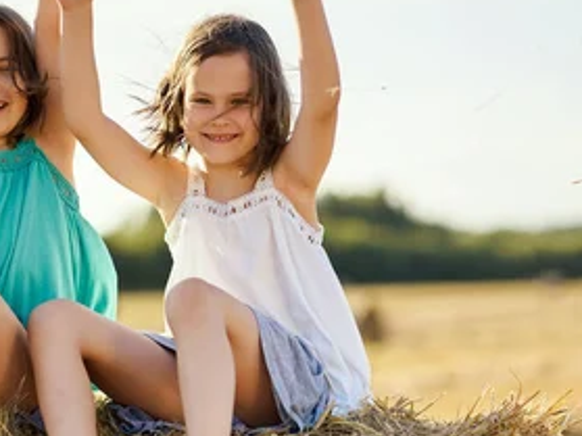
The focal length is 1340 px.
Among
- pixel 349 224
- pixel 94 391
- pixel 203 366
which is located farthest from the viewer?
pixel 349 224

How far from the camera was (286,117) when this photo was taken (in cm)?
359

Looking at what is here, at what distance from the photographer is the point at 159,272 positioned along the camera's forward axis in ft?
112

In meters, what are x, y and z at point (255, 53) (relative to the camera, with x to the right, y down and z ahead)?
(-0.09, -0.43, 3.55)

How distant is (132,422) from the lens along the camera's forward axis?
10.3ft

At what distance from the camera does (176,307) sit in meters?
2.95

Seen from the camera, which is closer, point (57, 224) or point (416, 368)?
point (57, 224)

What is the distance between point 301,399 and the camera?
123 inches

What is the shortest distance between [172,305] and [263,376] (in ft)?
0.98

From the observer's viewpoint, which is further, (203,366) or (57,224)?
(57,224)

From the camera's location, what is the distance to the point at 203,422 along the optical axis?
112 inches

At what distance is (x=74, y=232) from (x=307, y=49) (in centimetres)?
83

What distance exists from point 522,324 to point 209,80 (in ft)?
65.1

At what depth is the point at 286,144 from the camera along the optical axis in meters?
3.55

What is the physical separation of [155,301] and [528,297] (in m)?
9.51

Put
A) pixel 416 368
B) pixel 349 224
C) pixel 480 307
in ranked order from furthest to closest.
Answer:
pixel 349 224 > pixel 480 307 > pixel 416 368

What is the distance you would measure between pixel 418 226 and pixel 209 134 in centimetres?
3994

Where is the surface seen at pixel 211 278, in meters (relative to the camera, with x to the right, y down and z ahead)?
(-0.21, 0.16, 3.49)

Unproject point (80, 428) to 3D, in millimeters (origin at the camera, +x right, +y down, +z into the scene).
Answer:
(-458, 458, 2890)

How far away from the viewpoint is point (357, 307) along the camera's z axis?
2286 cm

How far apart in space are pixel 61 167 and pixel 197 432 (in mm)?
1213

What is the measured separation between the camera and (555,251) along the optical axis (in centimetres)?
4723

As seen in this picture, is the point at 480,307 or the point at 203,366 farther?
the point at 480,307
